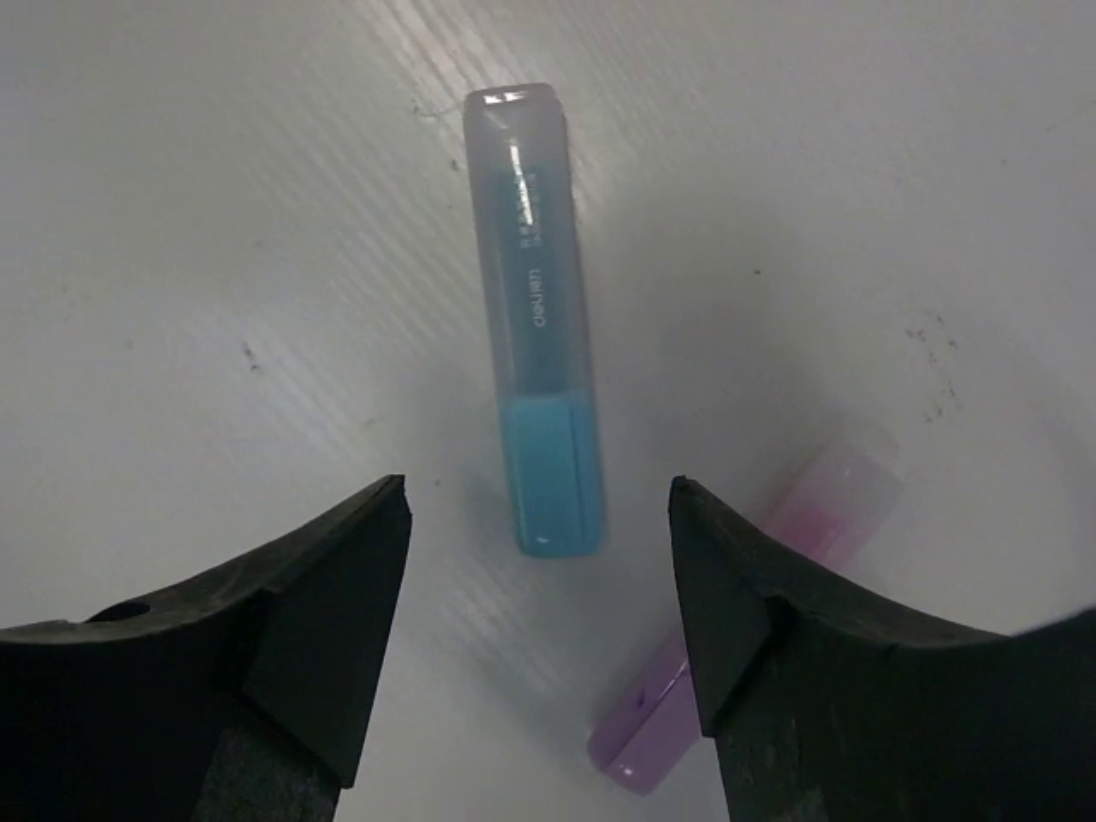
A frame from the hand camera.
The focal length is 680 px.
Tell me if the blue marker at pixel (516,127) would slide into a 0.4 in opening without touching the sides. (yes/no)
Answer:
no
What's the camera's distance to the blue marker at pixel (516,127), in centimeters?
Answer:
16.3 cm
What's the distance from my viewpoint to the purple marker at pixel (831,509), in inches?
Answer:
7.1 in
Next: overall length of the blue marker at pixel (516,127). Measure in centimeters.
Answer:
11.7 cm
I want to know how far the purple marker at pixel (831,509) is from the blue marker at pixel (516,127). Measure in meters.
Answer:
0.128 m
